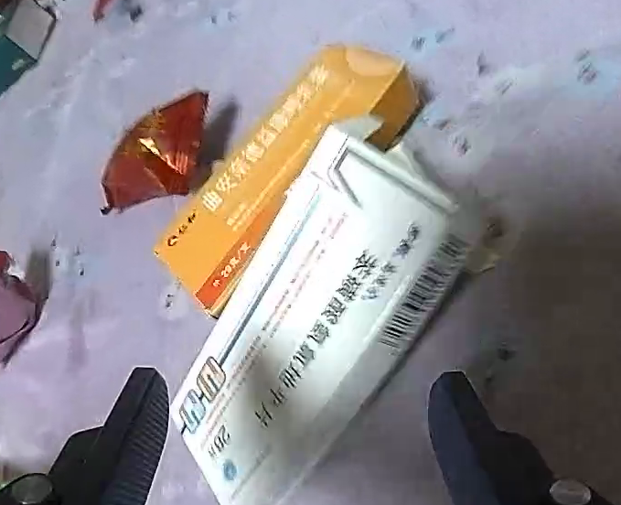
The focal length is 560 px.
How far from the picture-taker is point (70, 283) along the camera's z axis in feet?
0.904

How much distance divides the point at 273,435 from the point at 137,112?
0.766 feet

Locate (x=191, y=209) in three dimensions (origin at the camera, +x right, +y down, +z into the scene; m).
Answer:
(-0.044, -0.016, 0.203)

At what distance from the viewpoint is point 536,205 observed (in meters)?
0.158

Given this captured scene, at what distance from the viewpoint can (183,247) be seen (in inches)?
7.75

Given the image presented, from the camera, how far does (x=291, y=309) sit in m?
0.159

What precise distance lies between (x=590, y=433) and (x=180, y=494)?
13.3 cm

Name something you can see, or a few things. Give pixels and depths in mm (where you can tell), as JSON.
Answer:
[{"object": "white box", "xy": [324, 326], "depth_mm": 152}, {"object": "orange box", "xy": [287, 161]}]

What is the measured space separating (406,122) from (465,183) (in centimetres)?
3.9

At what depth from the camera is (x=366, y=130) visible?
6.87 inches

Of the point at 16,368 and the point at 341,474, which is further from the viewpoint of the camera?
the point at 16,368

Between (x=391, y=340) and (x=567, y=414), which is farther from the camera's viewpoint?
(x=391, y=340)

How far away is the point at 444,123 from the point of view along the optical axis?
7.54 inches

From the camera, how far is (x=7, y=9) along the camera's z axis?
48.3 centimetres

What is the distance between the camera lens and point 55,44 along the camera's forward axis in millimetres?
493

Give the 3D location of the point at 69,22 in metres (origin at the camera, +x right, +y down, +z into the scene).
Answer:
(-0.247, -0.235, 0.503)

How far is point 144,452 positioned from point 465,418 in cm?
6.1

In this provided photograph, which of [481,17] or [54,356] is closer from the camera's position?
[481,17]
